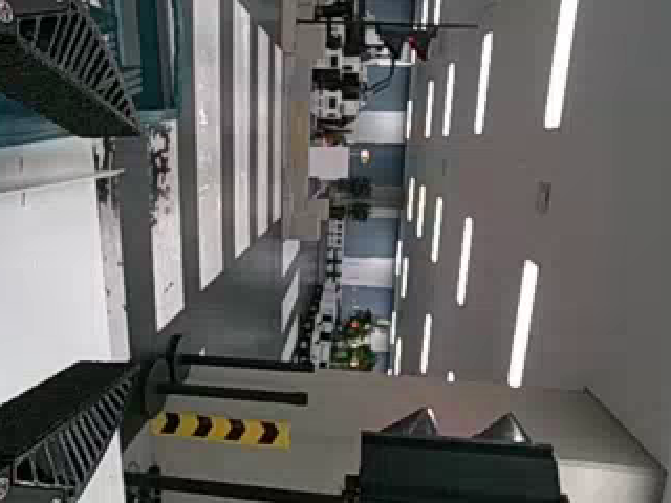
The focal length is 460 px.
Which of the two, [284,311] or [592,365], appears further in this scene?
[284,311]

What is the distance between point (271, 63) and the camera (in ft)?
17.471

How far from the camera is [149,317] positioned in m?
2.441

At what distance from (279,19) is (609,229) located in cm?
454.1

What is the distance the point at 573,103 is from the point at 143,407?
3.656m

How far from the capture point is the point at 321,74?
28.545 feet

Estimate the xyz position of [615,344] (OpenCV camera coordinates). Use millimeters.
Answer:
(1674, 563, 2856)

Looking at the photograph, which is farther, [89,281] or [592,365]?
[592,365]

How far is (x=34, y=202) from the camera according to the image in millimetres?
481

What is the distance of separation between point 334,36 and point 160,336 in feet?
24.524

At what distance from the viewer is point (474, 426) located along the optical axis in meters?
2.696

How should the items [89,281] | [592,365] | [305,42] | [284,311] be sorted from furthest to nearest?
[284,311] → [305,42] → [592,365] → [89,281]

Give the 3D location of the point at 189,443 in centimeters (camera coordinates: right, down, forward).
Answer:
(-83.7, 110.2, 254.3)

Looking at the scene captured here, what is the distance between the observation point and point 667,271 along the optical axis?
8.041 feet

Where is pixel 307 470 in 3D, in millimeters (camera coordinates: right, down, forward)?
(-162, 1221, 2520)

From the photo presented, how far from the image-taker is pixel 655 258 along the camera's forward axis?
255.2 cm

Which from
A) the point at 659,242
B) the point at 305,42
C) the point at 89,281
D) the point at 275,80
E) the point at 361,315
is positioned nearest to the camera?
the point at 89,281

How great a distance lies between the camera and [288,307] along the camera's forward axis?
7.792 meters

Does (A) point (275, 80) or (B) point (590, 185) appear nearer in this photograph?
(B) point (590, 185)

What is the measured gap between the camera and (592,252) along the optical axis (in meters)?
3.183

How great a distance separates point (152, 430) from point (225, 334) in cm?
152.2

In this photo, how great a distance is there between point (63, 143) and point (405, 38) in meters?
6.246

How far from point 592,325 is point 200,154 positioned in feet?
9.447
